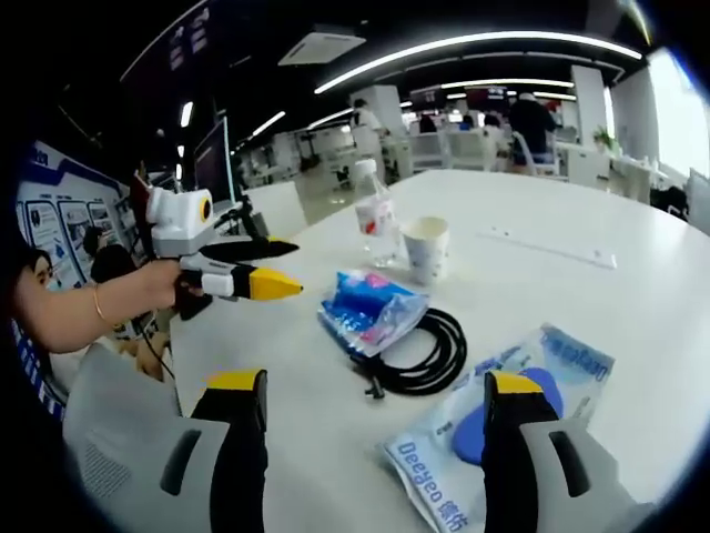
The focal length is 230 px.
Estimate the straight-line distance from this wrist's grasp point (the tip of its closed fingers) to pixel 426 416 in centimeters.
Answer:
8.6

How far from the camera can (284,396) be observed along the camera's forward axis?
221mm

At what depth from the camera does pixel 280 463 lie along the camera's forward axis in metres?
0.15

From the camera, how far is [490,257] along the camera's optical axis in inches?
13.91

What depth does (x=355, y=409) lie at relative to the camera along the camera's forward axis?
0.649 feet

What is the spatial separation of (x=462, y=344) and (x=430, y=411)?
84 mm

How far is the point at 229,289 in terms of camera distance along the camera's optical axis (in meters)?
0.20

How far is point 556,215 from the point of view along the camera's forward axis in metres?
0.42

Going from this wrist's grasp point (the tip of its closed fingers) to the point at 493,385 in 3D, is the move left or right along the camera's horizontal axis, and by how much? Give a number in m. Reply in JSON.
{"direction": "right", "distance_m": 0.044}

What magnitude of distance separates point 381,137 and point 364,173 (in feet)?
11.29

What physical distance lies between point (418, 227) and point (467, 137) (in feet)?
7.58

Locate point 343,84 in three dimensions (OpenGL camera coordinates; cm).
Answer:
(-62.6, 442.4, -431.7)

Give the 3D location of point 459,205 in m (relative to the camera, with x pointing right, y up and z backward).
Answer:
(0.235, 0.167, -0.567)

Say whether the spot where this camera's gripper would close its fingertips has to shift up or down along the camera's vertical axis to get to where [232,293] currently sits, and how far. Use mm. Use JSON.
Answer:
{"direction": "up", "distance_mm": 32}

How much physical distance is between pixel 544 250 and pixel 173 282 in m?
0.55

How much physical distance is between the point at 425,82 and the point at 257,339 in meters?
6.00

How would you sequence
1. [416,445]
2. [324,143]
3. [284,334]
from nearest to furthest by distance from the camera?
[416,445] → [284,334] → [324,143]

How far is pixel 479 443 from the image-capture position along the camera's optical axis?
13.2 centimetres

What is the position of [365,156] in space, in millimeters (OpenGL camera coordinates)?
(-62, 1757, -3328)

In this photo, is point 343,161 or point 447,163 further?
point 343,161

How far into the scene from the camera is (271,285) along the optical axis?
0.21 m

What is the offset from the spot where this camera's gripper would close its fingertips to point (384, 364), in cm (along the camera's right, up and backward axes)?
(0.3, -3.8, -9.1)

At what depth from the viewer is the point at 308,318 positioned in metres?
0.33

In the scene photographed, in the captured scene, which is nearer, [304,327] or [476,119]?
[304,327]

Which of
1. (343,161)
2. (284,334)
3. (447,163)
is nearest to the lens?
(284,334)

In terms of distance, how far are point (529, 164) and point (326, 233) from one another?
6.064 feet

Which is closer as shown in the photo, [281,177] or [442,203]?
[442,203]
